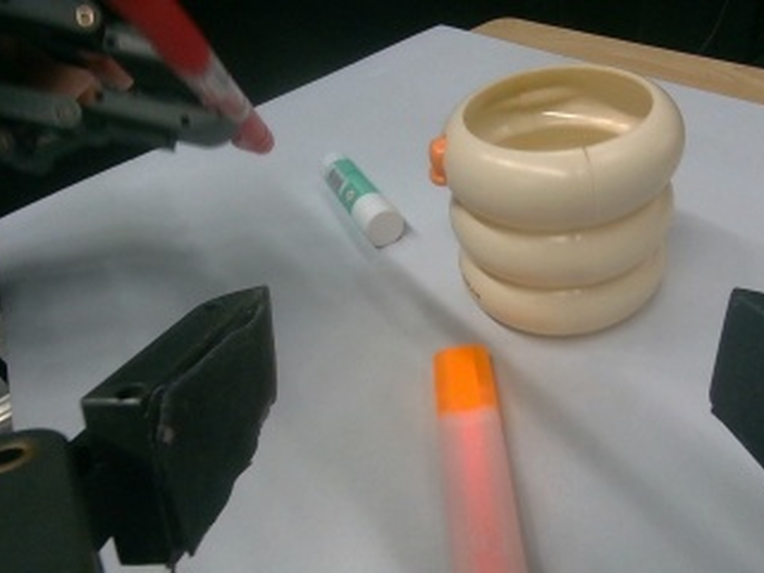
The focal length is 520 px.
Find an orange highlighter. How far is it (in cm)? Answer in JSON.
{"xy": [485, 540], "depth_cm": 17.7}
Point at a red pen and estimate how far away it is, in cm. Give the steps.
Location: (225, 96)
Edges: (184, 80), (214, 53)
Size in pixels = √((214 - 184)² + (80 - 53)²) = 40 px
Actual size ≈ 1.2 cm
Depth = focal length × actual size / size in pixels = 520 × 1.2 / 40 = 15.6 cm
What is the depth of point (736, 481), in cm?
19.1
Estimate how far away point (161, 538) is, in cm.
6.3
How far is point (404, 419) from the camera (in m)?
0.235
